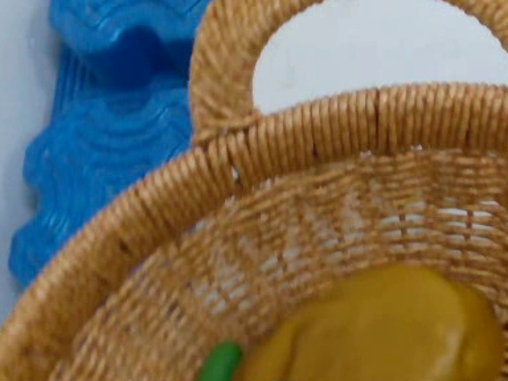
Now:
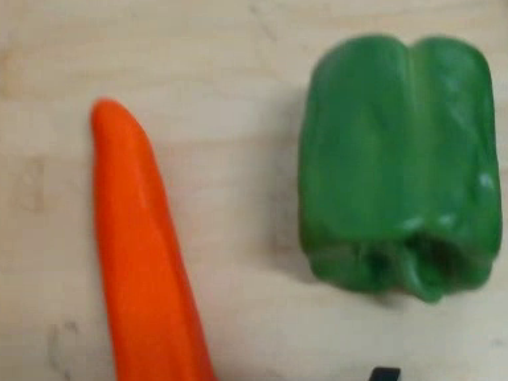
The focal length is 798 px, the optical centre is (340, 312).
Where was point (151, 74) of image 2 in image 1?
out of view
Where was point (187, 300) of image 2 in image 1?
out of view
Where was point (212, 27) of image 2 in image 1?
out of view
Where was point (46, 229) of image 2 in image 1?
out of view
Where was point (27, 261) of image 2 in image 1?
out of view
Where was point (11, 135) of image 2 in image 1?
out of view
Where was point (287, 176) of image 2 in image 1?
out of view
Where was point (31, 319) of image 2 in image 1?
out of view
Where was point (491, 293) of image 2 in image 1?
out of view
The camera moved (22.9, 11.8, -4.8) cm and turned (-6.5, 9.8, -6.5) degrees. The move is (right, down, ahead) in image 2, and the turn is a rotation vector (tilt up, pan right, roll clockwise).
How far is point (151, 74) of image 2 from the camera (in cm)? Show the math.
In image 1: out of view, so can't triangulate
Depth by eye ≈ 31.7 cm
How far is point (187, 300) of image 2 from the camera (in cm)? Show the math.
In image 1: out of view, so can't triangulate
Depth by eye ≈ 27.1 cm
